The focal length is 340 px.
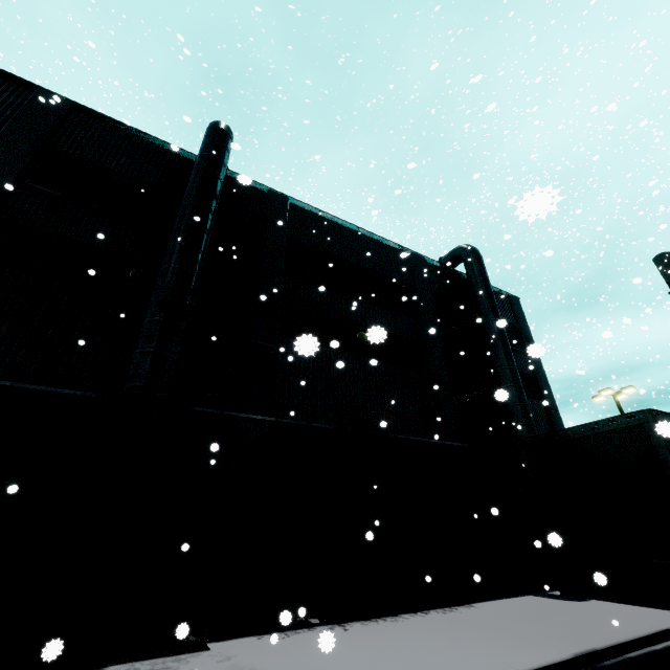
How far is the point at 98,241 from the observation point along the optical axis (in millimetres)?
10031

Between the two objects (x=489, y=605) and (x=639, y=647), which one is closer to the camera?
(x=639, y=647)

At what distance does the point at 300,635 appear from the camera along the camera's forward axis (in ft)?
24.4

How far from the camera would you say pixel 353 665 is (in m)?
5.79

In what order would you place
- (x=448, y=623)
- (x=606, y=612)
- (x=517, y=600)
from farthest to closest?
(x=517, y=600)
(x=606, y=612)
(x=448, y=623)

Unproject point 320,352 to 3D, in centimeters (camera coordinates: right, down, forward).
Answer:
(-52, 63, 1222)

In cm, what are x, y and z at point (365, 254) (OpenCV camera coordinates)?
(149, -387, 1617)

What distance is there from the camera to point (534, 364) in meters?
18.9

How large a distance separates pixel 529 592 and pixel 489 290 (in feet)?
40.5

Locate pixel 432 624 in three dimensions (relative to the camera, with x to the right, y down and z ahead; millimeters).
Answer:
(2399, 7095, 8211)

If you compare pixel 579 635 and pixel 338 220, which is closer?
pixel 579 635

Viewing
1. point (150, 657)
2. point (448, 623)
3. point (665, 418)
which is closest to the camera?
point (665, 418)

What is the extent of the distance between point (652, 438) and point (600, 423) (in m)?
0.81

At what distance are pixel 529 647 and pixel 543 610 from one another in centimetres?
395

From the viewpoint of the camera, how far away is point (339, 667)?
5.71 metres

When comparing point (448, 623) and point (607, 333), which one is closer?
point (607, 333)

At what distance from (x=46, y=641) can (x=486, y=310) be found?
57.4 feet

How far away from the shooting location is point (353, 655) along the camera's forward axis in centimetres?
620

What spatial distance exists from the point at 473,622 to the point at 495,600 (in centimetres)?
340

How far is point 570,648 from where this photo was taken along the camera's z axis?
6.30m

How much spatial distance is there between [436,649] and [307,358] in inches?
316

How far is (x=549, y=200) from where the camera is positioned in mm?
1017

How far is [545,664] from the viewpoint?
5.68 metres
